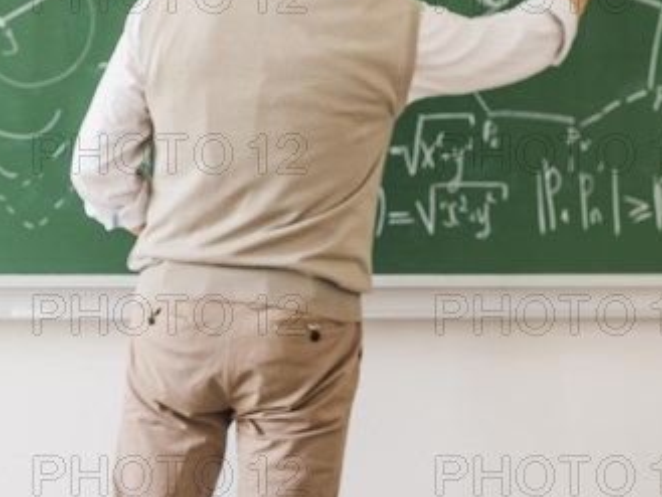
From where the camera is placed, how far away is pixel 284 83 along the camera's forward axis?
2.42 m

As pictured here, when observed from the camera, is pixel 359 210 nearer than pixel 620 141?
Yes

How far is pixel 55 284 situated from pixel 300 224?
0.71m

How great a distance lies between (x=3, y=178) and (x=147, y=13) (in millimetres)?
606

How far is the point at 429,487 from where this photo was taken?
308cm

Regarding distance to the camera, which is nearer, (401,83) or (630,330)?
(401,83)

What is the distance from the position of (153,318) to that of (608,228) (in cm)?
108

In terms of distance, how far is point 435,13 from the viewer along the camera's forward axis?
2.62 m

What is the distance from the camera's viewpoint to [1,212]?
292cm

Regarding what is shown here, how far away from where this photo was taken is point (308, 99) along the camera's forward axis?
7.94 ft

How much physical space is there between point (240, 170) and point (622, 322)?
1.07 metres

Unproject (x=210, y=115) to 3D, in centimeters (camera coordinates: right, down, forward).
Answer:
(-20, -22, 244)

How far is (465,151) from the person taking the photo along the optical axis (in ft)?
9.89

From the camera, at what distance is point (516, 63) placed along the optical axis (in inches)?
108

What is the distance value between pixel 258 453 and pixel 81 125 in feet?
2.71

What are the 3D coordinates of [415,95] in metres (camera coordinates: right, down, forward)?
(0.16, -0.28, 2.68)

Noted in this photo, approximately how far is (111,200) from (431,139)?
0.72 metres

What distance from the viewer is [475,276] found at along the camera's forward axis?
3.02 meters

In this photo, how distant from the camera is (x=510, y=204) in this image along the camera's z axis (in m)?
3.03

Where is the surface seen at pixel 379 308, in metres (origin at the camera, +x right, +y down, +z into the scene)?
(0.10, 0.12, 3.00)
